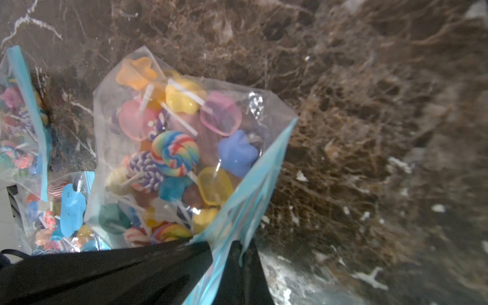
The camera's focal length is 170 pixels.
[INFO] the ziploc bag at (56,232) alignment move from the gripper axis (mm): 228 to the left, then 87 down
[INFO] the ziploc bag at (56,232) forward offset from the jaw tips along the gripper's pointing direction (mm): 80
